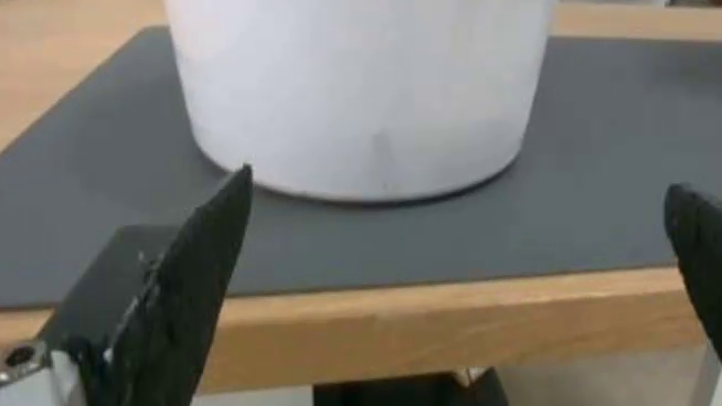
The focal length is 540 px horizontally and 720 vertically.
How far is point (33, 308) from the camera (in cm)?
19.4
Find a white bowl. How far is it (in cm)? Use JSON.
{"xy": [361, 42], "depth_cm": 22.4}
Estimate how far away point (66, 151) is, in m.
0.290
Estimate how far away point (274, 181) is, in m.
0.256
